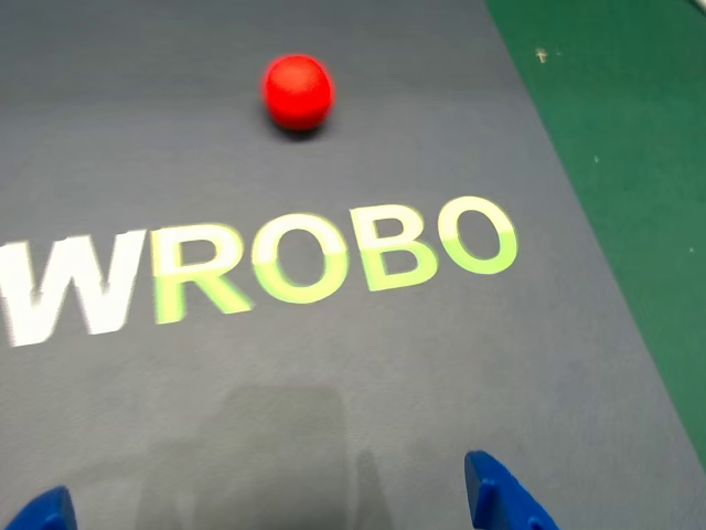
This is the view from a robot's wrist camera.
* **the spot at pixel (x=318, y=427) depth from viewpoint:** 14.0 cm.
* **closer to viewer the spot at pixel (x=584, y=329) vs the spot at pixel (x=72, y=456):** The spot at pixel (x=72, y=456).
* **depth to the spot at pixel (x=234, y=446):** 13.4 cm.
